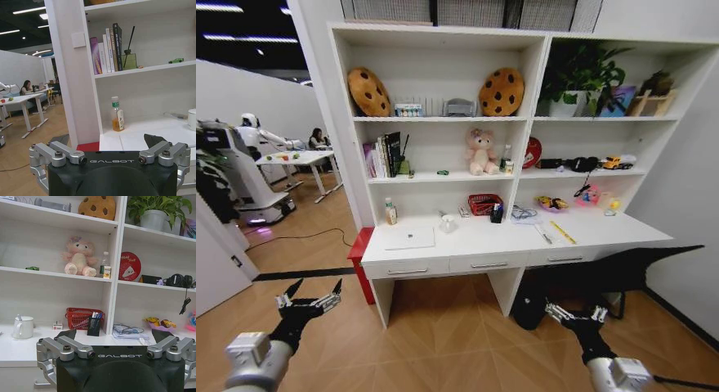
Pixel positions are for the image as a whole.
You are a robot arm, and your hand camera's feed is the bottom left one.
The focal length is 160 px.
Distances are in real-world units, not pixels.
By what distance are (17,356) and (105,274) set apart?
640 mm

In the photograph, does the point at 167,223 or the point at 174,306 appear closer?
the point at 167,223

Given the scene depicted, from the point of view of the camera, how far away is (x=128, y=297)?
1261 mm

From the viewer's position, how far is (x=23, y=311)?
1.132 m

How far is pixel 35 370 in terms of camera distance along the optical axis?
2.018ft

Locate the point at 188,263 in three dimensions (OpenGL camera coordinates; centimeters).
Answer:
(78.2, 25.9, -132.9)

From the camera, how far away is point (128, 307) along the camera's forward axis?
4.165 ft

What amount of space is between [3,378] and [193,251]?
4.984 ft

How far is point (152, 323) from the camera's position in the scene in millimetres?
1190

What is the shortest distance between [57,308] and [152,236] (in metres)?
0.837

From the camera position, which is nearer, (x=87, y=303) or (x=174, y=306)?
(x=87, y=303)

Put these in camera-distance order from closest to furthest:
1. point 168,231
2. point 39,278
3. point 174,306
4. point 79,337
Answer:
point 79,337
point 39,278
point 168,231
point 174,306

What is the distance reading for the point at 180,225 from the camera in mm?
1141

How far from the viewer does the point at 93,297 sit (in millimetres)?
1211

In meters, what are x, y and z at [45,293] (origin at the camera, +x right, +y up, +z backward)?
(-0.366, 0.001, -1.149)

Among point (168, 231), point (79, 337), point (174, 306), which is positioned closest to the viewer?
point (79, 337)

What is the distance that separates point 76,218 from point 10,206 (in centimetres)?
35.5

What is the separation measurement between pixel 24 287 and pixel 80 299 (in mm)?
390

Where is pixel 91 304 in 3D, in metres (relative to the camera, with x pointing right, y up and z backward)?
(-0.046, -0.079, -1.213)

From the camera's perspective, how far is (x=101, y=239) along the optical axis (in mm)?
1183

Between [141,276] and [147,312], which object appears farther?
[147,312]

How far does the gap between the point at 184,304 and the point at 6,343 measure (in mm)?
1067

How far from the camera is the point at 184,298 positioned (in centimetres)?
134.9
